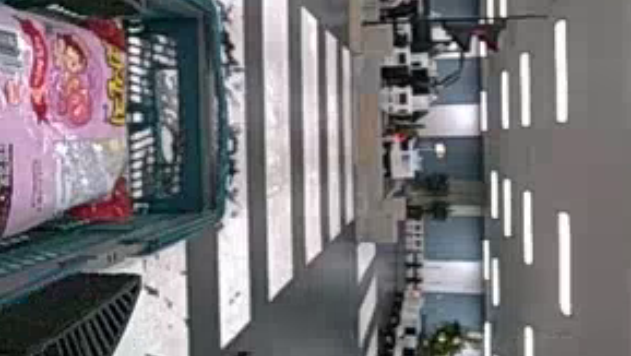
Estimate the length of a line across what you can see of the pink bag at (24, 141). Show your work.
True span: about 13.4 cm
Opposite edges: (24, 12), (24, 230)
Span in the image = 230 - 12 = 218 px
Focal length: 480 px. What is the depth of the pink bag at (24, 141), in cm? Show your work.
Distance = focal length * true span / span in the image = 480 * 13.4 / 218 = 29.5 cm
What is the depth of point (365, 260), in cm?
754.2
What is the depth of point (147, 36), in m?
0.426
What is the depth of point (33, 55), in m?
0.284
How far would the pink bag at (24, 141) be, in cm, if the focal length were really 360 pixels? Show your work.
Distance = focal length * true span / span in the image = 360 * 13.4 / 218 = 22.1 cm
